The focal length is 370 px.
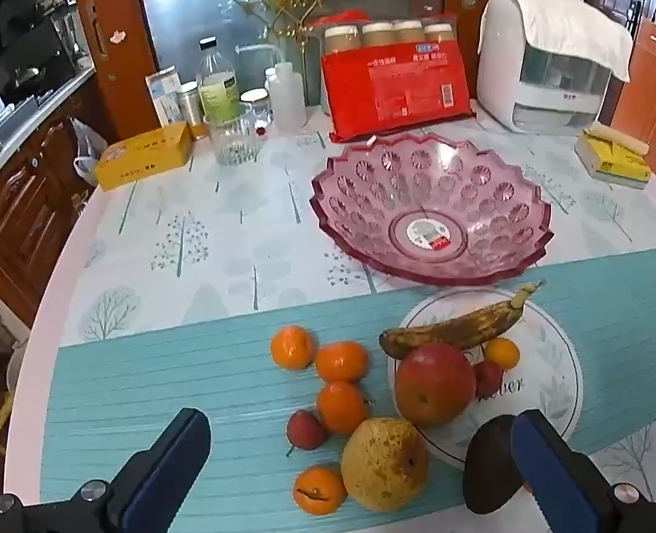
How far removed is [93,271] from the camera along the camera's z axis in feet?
1.532

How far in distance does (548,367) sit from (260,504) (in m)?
0.304

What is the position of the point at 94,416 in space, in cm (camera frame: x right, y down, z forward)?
(-25.6, 15.1, 31.8)

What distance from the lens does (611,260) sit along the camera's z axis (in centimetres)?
40.6

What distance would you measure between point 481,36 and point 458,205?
43.9 cm

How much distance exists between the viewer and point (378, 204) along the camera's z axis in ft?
1.562

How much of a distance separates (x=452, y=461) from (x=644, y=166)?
25.22 inches

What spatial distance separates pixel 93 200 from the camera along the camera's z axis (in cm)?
60.0

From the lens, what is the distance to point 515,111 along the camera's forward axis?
1.966 ft

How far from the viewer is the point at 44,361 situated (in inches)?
14.52

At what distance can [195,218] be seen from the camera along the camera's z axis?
1.685 ft

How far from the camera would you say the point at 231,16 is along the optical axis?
0.614 metres

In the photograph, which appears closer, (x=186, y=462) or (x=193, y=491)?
(x=186, y=462)

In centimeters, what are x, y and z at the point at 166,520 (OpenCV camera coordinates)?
(-4.3, 6.2, 7.2)

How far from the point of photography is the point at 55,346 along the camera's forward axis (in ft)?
1.258

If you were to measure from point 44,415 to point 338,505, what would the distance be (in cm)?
35.8

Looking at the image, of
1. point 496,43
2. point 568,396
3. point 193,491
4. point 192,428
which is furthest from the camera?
point 496,43

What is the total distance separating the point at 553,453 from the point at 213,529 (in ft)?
0.947

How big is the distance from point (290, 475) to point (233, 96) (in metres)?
0.625

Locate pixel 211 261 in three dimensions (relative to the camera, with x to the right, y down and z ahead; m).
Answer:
(-0.146, -0.008, 0.450)

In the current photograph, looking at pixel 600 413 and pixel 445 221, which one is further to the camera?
pixel 445 221

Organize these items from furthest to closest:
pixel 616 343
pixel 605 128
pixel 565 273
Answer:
pixel 605 128 → pixel 565 273 → pixel 616 343

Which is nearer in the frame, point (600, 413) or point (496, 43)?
point (600, 413)
